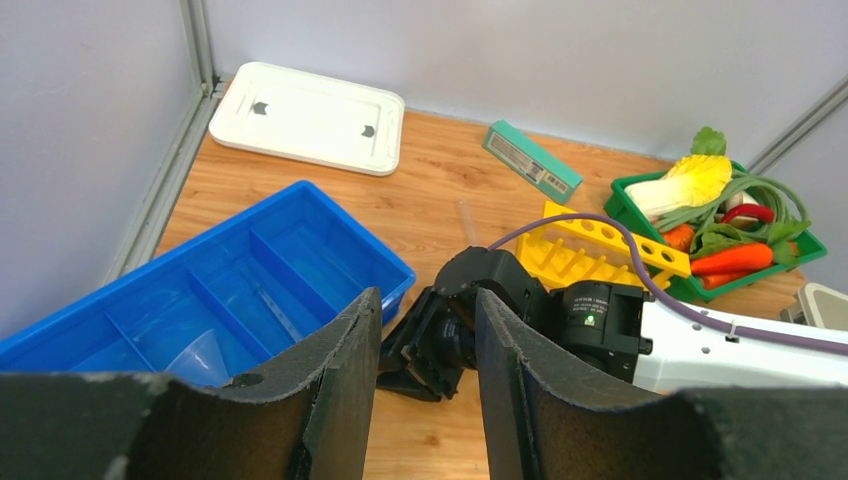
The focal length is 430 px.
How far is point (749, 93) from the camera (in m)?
0.85
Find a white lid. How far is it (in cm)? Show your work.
Position in the image: (292, 114)
Edges: (222, 99), (400, 135)
Apparent span = √((400 − 222)² + (135 − 99)²) = 182 px
Real span ≈ 29.6 cm
Depth = focal length × real span ÷ apparent span = 430 × 29.6 ÷ 182 = 69.9 cm
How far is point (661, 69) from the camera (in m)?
0.80
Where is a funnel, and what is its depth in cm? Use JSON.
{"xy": [198, 365], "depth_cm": 42.1}
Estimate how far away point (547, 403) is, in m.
0.06
